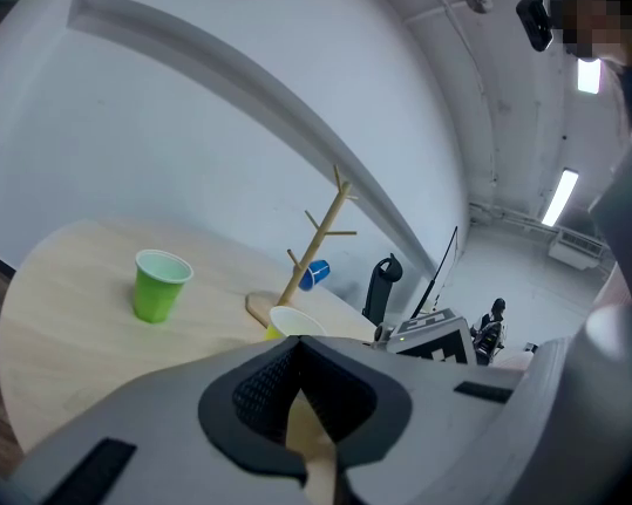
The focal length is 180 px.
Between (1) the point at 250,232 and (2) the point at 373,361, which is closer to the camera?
(2) the point at 373,361

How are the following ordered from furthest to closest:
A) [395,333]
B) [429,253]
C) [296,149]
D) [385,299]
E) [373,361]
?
[429,253] > [385,299] > [296,149] > [395,333] > [373,361]

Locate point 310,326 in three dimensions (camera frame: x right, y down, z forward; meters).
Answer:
(-0.007, 0.097, 0.224)

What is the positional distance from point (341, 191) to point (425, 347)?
13.18 inches

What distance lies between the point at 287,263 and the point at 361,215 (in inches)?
27.32

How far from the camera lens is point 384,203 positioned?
1.363 meters

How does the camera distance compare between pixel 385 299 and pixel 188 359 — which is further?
pixel 385 299

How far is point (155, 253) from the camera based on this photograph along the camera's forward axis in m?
0.185

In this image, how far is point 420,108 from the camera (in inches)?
46.06

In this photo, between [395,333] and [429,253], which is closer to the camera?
[395,333]

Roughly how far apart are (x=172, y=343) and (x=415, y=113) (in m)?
1.907

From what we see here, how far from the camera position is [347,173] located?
1135mm

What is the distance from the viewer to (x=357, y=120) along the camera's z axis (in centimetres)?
85.7

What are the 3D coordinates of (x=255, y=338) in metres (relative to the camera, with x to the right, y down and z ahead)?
(-0.100, 0.145, 0.272)

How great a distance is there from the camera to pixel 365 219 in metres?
1.399

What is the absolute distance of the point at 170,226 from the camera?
51.1 cm

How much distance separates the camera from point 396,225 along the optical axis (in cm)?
165.4

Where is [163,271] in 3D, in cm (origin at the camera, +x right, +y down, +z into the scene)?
(-21.2, 2.9, 19.7)

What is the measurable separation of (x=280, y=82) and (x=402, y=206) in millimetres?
1230

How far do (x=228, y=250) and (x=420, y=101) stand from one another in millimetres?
1906

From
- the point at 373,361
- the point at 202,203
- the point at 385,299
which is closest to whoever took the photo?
the point at 373,361

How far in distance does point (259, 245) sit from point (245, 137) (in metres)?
0.573

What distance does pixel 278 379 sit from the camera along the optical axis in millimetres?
80
